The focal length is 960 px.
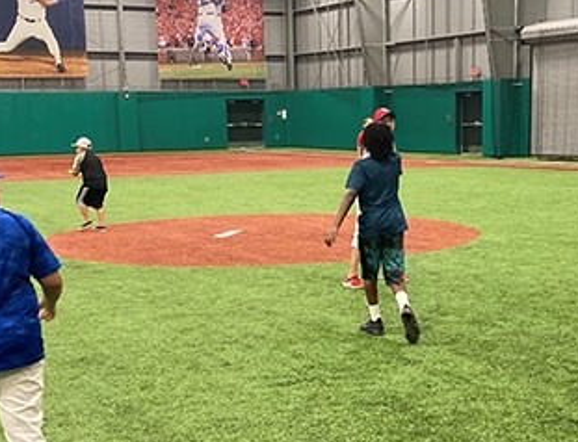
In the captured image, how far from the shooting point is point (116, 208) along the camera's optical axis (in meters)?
20.8

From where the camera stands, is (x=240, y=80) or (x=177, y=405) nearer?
(x=177, y=405)

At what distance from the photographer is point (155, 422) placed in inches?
255

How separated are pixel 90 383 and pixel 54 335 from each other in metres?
1.78

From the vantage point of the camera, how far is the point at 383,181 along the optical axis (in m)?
8.28

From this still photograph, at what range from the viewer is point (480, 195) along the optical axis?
2220cm

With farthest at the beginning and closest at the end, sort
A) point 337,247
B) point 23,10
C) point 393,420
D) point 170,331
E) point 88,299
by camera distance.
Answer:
point 23,10 → point 337,247 → point 88,299 → point 170,331 → point 393,420

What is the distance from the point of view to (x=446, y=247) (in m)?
14.0

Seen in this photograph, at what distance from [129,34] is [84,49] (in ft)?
8.64

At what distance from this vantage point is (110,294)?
1106 cm

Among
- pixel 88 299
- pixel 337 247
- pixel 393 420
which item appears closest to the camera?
pixel 393 420

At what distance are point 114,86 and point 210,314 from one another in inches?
1603

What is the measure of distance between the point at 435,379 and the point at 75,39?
4272 centimetres

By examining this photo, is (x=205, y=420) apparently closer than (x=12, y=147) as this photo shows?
Yes

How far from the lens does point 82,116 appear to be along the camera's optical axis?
4785cm

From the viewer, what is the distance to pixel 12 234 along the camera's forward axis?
4.66 metres

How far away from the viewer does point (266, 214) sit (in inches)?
735

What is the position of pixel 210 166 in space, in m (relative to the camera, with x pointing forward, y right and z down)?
(36.62, -2.86, -2.02)

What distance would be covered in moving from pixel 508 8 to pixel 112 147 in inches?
827

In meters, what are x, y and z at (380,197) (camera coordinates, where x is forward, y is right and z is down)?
(8.33, 0.80, -0.20)

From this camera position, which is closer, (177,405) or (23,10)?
(177,405)

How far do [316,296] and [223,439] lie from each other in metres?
4.61

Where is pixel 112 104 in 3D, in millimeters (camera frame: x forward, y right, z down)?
(48537, -8544, -5639)
